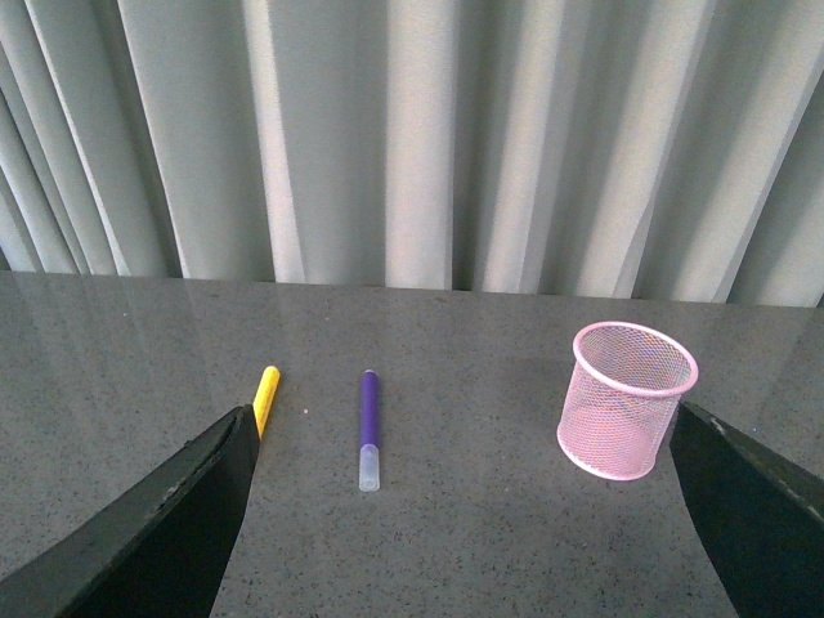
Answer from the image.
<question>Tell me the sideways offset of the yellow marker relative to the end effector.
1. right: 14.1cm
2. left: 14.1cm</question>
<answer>2.</answer>
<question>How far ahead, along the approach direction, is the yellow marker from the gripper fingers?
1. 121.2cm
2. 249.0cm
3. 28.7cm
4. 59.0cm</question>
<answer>3.</answer>
